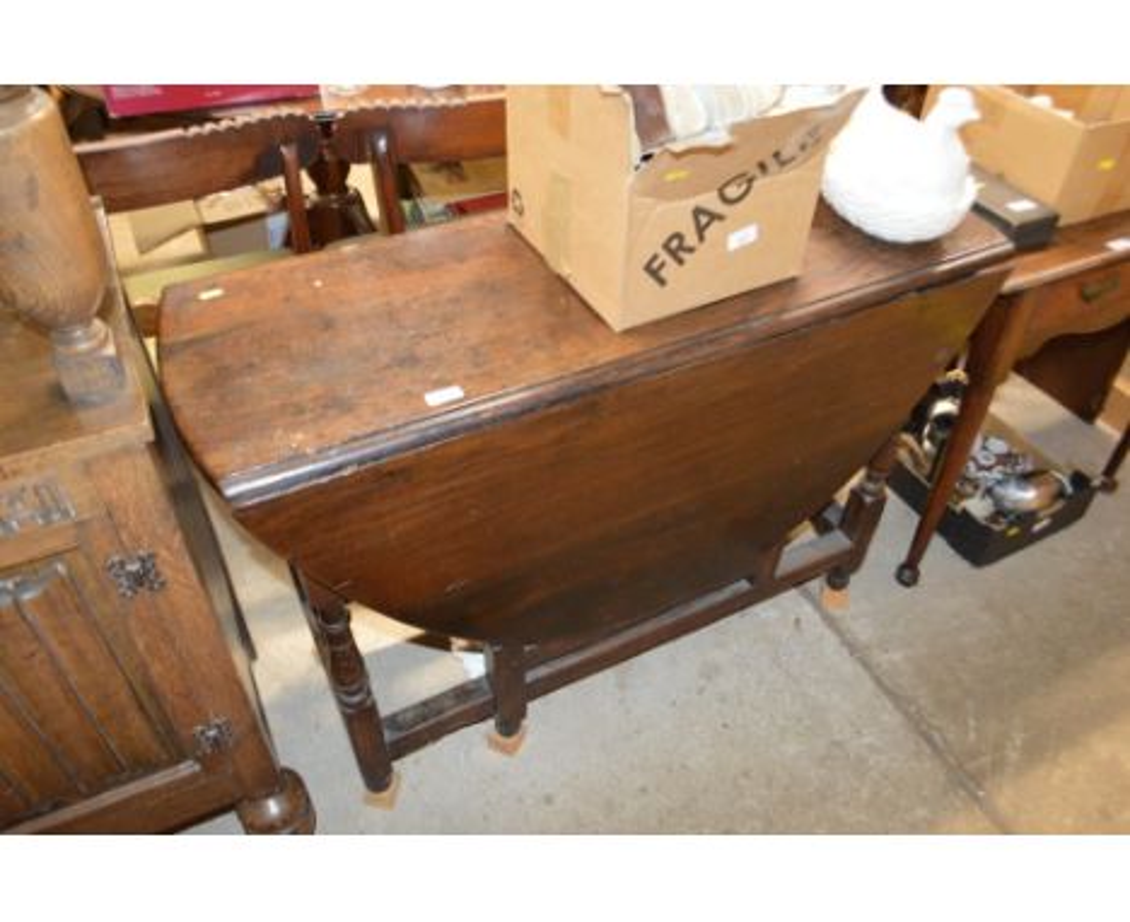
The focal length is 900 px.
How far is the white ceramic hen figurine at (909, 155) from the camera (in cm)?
124.7
